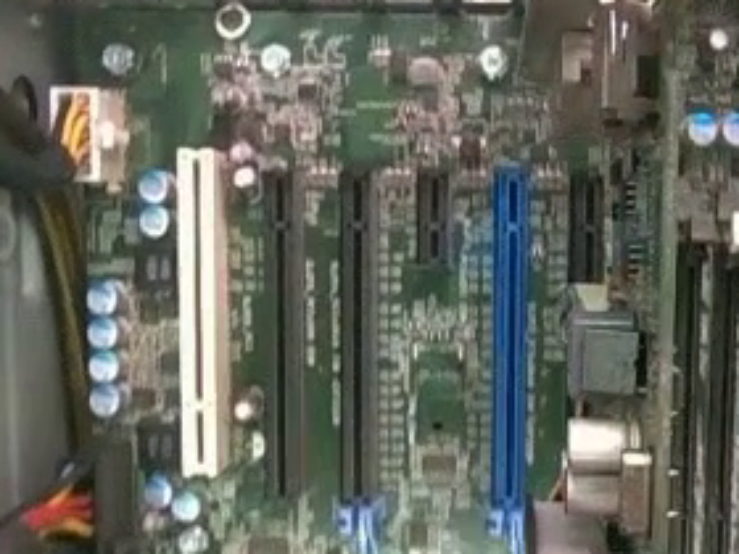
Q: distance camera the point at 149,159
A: approx. 293 millimeters
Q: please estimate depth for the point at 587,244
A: approx. 276 millimeters
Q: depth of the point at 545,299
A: approx. 280 millimeters
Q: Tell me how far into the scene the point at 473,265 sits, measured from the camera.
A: approx. 284 millimeters
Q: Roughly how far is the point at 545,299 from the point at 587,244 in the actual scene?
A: approx. 19 millimeters
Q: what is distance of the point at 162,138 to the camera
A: approx. 292 millimeters
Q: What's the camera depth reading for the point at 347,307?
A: approx. 283 millimeters
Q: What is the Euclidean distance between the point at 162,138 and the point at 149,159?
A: approx. 7 millimeters
